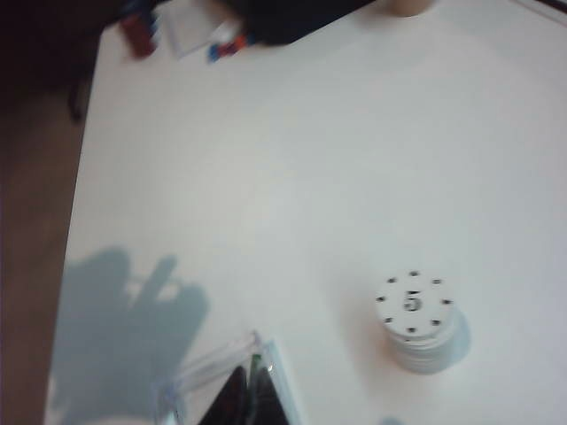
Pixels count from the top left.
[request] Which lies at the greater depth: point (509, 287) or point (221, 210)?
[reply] Point (221, 210)
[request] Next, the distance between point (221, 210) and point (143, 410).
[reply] ~17.4 cm
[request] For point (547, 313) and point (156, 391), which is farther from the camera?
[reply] Point (156, 391)
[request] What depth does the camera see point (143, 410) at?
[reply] ~27.9 cm
